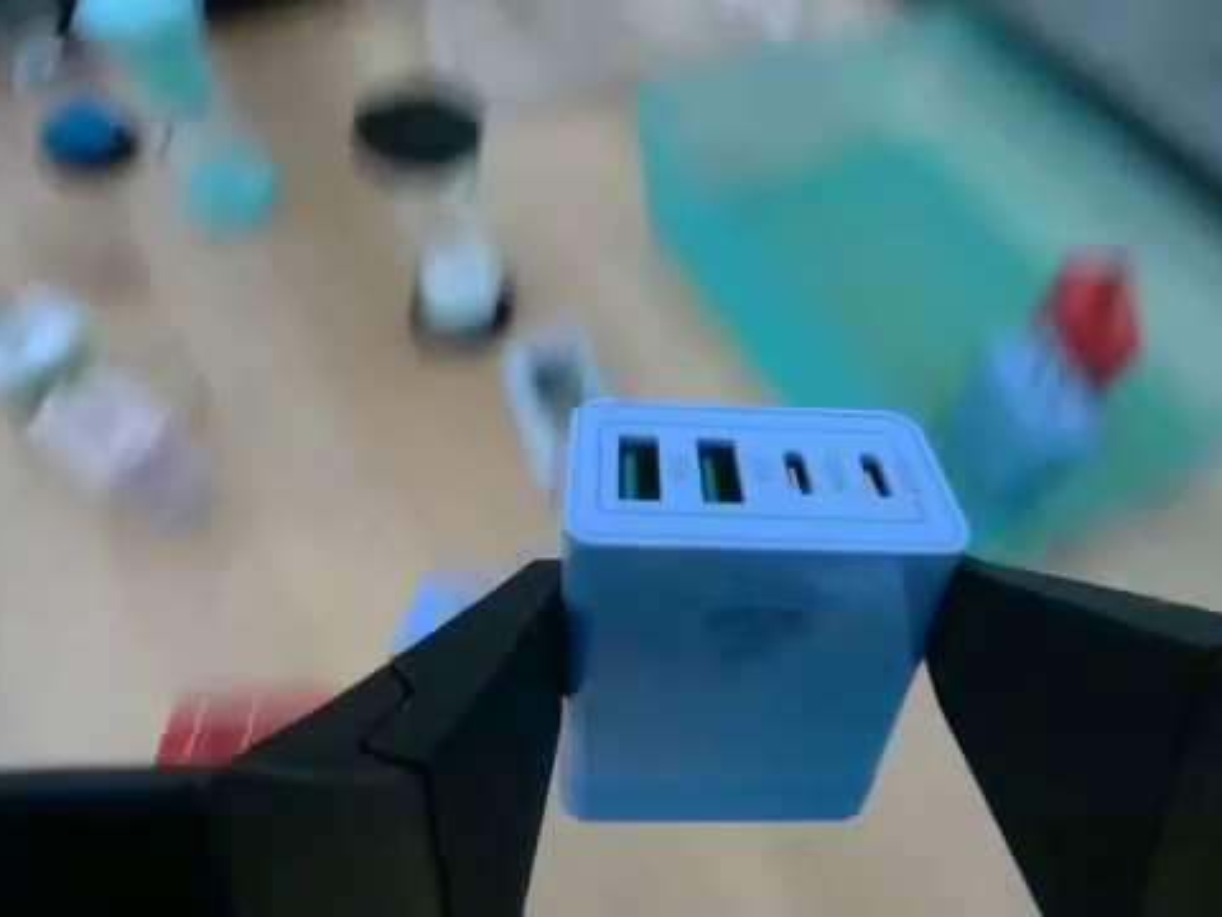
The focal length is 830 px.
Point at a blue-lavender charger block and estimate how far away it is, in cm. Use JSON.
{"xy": [742, 599], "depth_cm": 9.0}
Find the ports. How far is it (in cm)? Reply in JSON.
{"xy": [719, 475], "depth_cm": 9.6}
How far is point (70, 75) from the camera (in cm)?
45.3
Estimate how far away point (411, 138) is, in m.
0.288
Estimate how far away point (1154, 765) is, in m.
0.061
